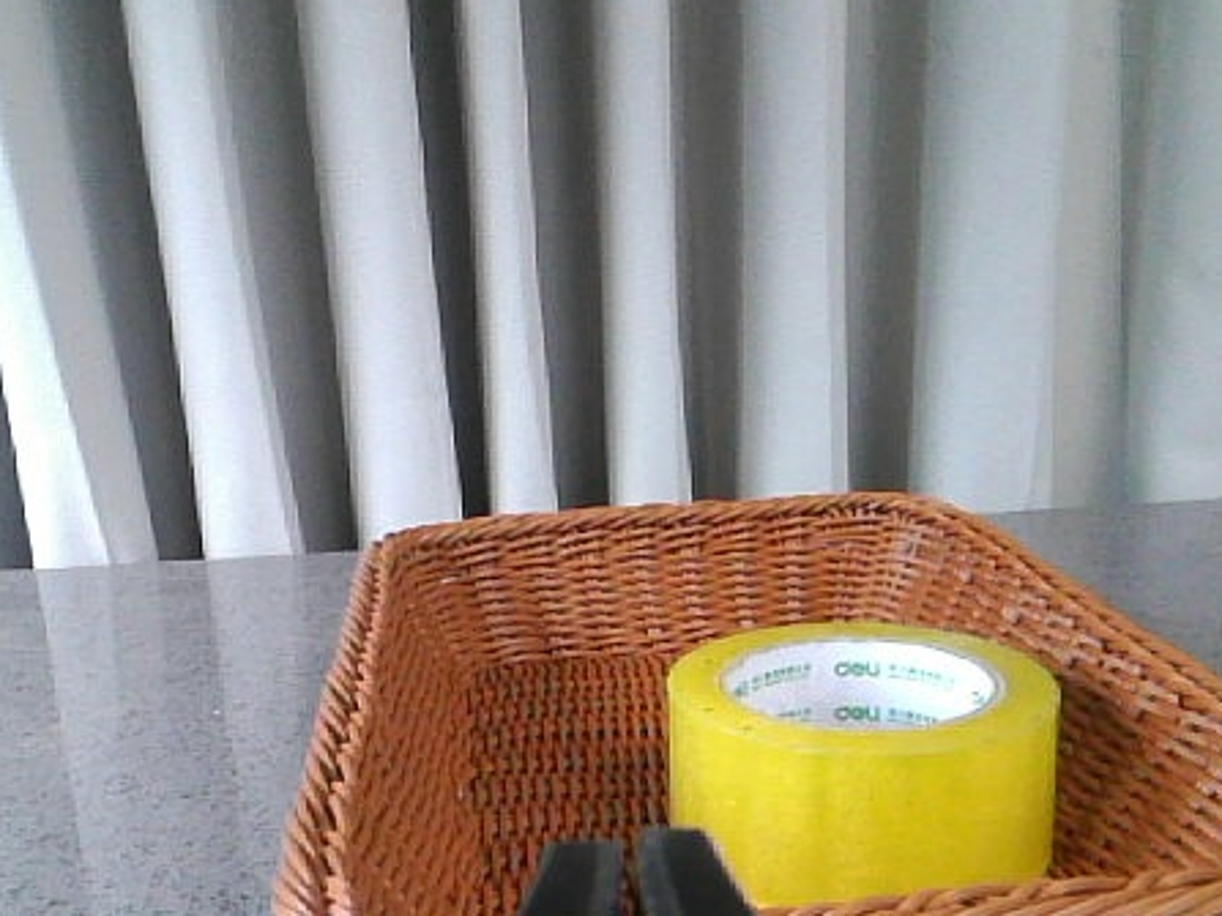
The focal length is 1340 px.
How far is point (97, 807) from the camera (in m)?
0.460
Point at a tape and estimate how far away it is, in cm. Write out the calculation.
Pixel: (857, 758)
Endpoints: (670, 767), (1052, 758)
Apparent span = sqrt((1052 - 670)^2 + (767 - 758)^2) = 382 px
Real span: about 10.3 cm
Distance from the camera = focal length * real span / apparent span = 1340 * 10.3 / 382 = 36.1 cm
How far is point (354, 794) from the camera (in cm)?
31.6
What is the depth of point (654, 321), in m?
0.742
